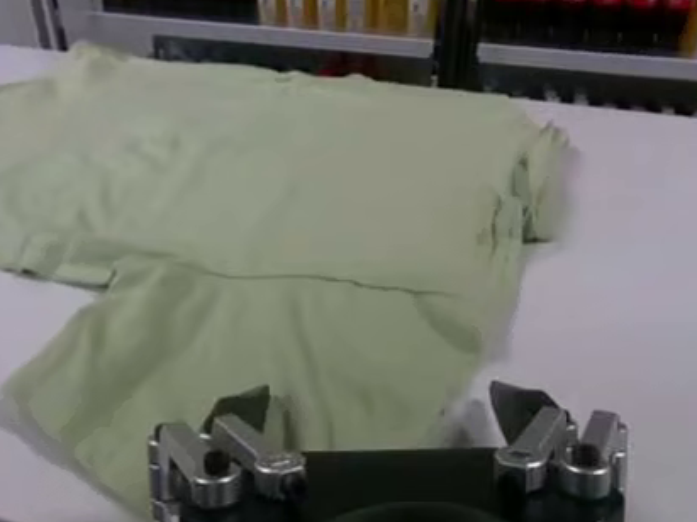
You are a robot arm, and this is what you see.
pixel (289, 21) ↔ pixel (652, 149) distance (mm):
1064
pixel (528, 148) range from camera (mm):
486
farther one between pixel (694, 112) and pixel (160, 333):
pixel (694, 112)
camera range gap pixel (289, 21) over pixel (34, 356) (mm):
1109
pixel (652, 149) z distance from camera (mm):
522
true distance pixel (528, 148) to pixel (694, 112) (mm):
1184
pixel (331, 365) z distance from camera (mm):
265
